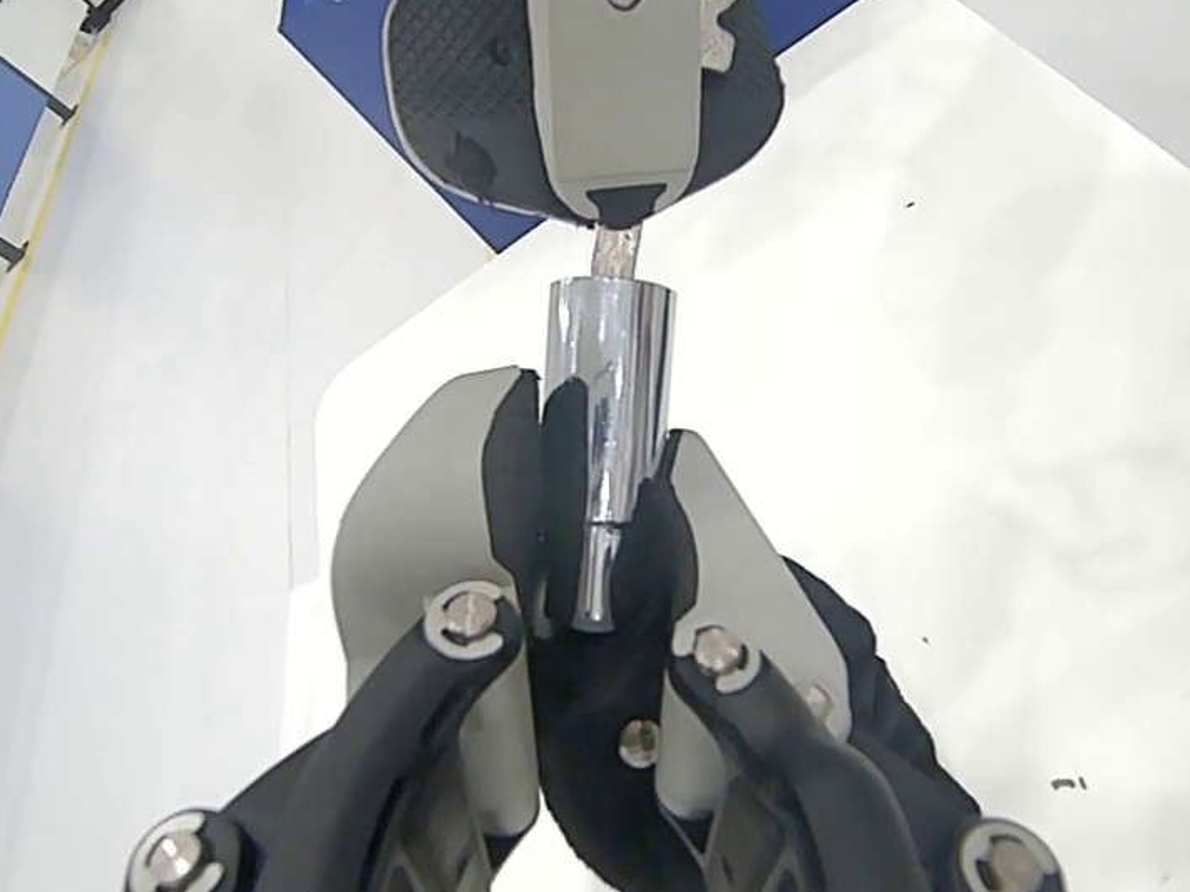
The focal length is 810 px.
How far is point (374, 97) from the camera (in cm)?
63.6
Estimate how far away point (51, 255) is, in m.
3.623
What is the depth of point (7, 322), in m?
3.503
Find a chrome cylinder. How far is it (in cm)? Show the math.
Location: (611, 327)
Endpoints: (593, 630), (612, 274)
Size in the image = √((612 − 593)² + (630 − 274)²) = 357 px
Physical size ≈ 5.1 cm
Depth = focal length × physical size ÷ size in the image = 810 × 5.1 ÷ 357 = 11.6 cm
